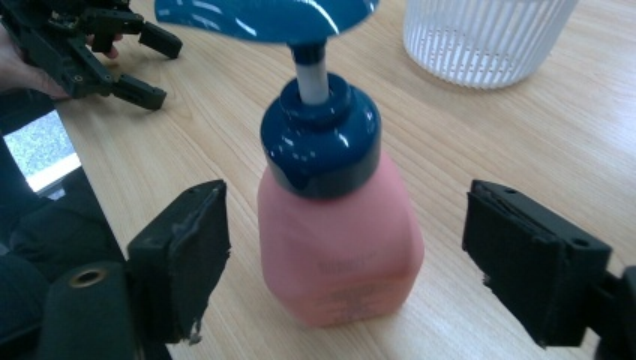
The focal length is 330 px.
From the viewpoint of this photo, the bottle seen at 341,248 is 0.11 m away.
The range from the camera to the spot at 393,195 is 0.11 m.
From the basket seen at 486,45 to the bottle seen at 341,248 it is 0.21 m.
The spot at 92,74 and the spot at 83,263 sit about 0.16 m from each other.
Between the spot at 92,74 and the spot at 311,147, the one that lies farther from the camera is the spot at 92,74.
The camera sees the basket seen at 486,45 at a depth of 0.24 m.
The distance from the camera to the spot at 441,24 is 0.25 m.
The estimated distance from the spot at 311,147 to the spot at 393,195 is 0.04 m.
